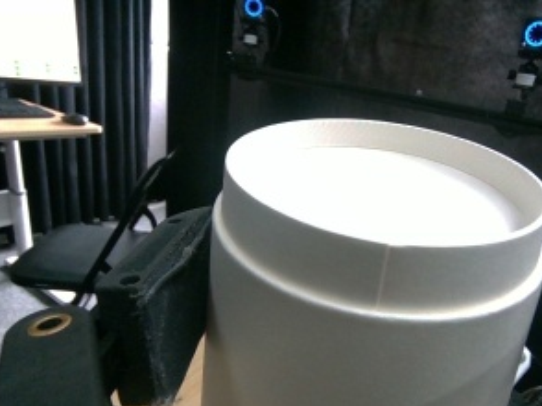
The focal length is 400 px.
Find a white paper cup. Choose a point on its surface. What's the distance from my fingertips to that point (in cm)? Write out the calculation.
Where the fingertips would meet: pixel (353, 249), depth ≈ 11.4 cm
White paper cup: pixel (380, 253), depth ≈ 5.6 cm
Forward = object depth − fingertip depth = 5.6 − 11.4 = -5.8 cm
Right of the fingertips ≈ -0.1 cm
Down from the fingertips ≈ -0.3 cm
Straight-line distance = √(forward² + right² + down²) = √((-5.8)² + (-0.1)² + (-0.3)²) = 5.8 cm
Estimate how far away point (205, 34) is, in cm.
132.2
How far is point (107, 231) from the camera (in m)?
1.339
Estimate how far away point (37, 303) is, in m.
1.624
